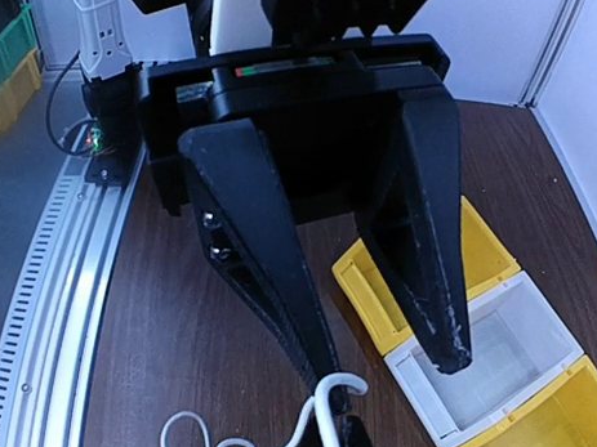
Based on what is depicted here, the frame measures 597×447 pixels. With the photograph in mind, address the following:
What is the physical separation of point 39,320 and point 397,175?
48.5 cm

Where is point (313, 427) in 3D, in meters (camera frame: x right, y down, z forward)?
(0.003, 0.043, 0.086)

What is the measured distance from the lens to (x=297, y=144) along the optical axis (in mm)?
132

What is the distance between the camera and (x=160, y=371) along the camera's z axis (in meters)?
0.437

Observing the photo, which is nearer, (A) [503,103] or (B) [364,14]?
(B) [364,14]

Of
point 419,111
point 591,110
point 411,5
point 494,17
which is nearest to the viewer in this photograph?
point 411,5

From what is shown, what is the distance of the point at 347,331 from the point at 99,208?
0.364 metres

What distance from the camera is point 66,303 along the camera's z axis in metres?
0.471

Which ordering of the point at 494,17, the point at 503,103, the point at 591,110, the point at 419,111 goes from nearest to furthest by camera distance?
the point at 419,111
the point at 591,110
the point at 494,17
the point at 503,103

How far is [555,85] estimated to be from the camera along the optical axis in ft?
2.408

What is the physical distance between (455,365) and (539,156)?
0.711 meters

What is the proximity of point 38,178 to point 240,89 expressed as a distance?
1.970 feet

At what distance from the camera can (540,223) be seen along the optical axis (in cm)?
59.7

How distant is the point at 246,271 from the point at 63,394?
0.397 metres

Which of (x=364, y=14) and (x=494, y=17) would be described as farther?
(x=494, y=17)

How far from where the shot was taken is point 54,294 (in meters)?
0.473

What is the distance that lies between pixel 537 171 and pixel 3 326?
2.709 ft

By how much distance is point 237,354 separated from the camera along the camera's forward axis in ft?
1.496

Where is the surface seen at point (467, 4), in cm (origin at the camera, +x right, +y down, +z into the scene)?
(29.7, -38.9, 66.9)

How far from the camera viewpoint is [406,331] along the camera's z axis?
422 mm

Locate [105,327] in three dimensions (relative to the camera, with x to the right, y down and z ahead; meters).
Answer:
(-0.222, 0.120, 0.460)

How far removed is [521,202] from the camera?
62.0 centimetres

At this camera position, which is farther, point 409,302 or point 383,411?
point 383,411
